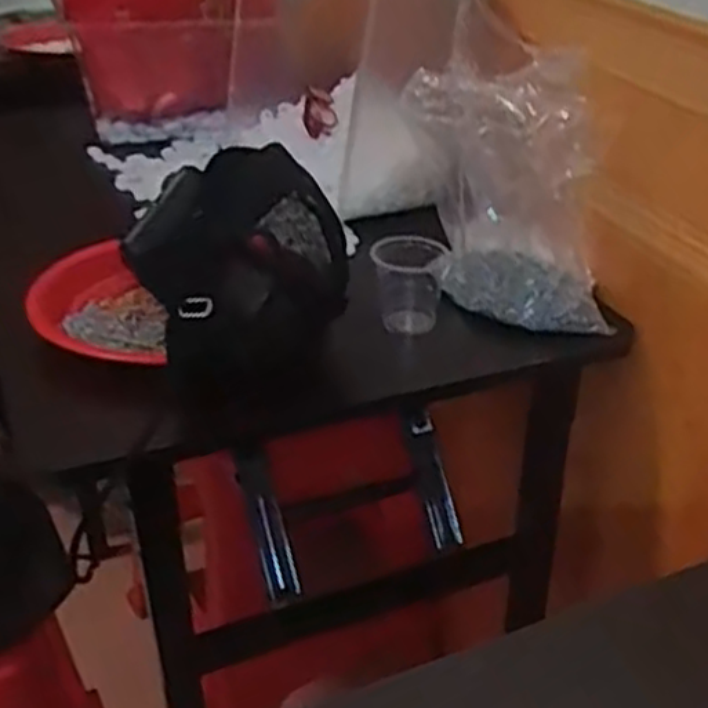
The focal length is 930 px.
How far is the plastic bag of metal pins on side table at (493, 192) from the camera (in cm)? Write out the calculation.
Endpoints: (538, 52), (568, 334)
Actual size ≈ 24.0 cm
Apparent size = √((568 - 538)² + (334 - 52)²) = 284 px
Distance from the camera = focal length × actual size / apparent size = 930 × 24.0 / 284 = 78.6 cm
